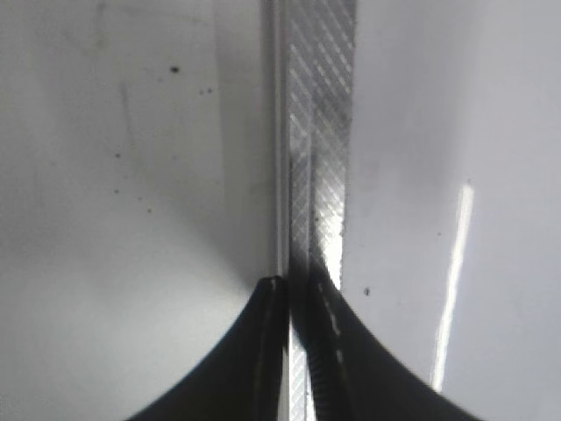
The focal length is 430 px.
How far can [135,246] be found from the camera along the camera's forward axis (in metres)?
0.115

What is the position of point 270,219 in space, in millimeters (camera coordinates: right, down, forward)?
(-3, 7, 119)

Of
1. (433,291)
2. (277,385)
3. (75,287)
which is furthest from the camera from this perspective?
(433,291)

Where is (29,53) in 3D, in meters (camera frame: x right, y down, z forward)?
(-0.055, -0.031, 0.094)

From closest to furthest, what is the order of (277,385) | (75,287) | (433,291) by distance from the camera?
(277,385) → (75,287) → (433,291)

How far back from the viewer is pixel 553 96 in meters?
0.120

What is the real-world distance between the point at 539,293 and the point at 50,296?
0.153 m

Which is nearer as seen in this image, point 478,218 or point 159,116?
point 159,116

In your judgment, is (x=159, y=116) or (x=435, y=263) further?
(x=435, y=263)

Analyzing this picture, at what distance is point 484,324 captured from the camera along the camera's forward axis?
14.8 cm

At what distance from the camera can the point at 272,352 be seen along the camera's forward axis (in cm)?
8.3

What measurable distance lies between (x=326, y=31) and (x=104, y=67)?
0.167 feet

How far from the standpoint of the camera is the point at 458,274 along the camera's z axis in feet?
0.451

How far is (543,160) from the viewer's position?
0.128m

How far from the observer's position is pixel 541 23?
11.2 centimetres

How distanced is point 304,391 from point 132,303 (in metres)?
0.057

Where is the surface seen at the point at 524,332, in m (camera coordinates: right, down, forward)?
(0.086, 0.048, 0.154)

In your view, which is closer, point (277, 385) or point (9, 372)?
point (277, 385)

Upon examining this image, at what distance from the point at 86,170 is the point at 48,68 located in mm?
24

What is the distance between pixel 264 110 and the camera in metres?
0.108

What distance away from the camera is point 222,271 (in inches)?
4.84
